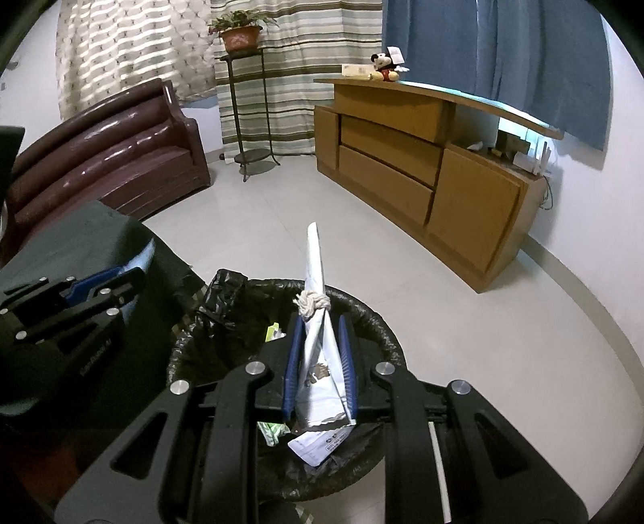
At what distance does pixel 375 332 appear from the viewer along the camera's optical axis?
245 millimetres

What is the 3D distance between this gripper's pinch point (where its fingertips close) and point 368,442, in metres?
0.130

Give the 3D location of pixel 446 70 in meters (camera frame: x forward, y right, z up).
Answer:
(0.904, 0.666, 1.023)

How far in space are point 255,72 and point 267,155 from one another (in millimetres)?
680

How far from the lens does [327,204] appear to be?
1344 mm

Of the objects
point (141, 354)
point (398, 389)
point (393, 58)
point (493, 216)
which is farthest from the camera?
point (393, 58)

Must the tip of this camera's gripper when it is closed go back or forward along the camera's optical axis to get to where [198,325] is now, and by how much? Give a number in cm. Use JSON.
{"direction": "forward", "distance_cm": 11.8}

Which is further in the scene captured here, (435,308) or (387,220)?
(387,220)

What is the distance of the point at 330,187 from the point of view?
149.4 cm

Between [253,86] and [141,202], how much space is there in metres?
1.159

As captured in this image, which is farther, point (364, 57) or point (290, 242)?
point (364, 57)

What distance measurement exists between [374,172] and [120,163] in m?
1.824

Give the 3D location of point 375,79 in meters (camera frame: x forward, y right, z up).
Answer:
(0.902, 0.247, 0.840)

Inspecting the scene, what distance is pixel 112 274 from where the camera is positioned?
4.97 inches

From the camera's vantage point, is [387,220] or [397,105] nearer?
[397,105]

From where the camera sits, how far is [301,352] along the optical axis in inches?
3.88

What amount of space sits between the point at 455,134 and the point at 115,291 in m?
0.954

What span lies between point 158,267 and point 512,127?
4.557 ft

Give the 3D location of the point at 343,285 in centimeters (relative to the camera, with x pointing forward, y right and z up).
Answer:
(92.5, 7.8, -9.0)

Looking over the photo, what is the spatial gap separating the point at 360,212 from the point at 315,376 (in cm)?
124.2

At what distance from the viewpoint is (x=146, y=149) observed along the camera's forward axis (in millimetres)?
1416

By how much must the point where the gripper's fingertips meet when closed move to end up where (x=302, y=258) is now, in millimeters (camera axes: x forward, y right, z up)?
(913, -82, 48)

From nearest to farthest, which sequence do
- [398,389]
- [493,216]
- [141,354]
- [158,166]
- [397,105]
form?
[398,389]
[141,354]
[493,216]
[397,105]
[158,166]

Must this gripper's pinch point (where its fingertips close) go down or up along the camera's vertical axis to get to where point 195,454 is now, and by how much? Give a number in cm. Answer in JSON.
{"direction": "down", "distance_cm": 1.9}

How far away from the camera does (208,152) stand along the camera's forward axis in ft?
6.406

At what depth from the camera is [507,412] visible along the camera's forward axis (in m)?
0.493

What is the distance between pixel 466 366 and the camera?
0.638 m
